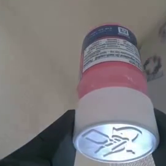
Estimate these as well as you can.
Q1. What's the camera depth reading for the white cap at (116, 111)?
[A] 0.046 m
[B] 0.081 m
[C] 0.143 m
A1. B

Q2. Tell me the distance from the viewpoint to point (133, 0).
[A] 0.230 m
[B] 0.474 m
A2. A

Q3. depth of point (45, 69)
[A] 0.159 m
[B] 0.270 m
[C] 0.456 m
A3. B

Q4. What distance separates point (100, 68) from the camera?
[A] 0.190 m
[B] 0.100 m
A4. B

